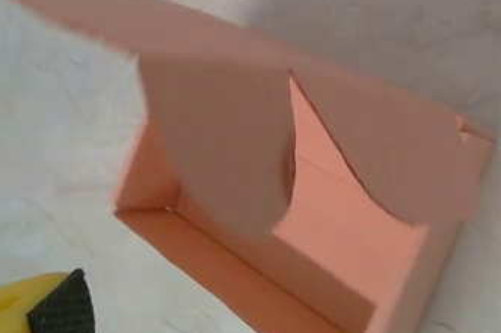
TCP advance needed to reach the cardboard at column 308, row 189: 15.9 centimeters
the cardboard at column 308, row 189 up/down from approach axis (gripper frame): down 9.7 centimeters
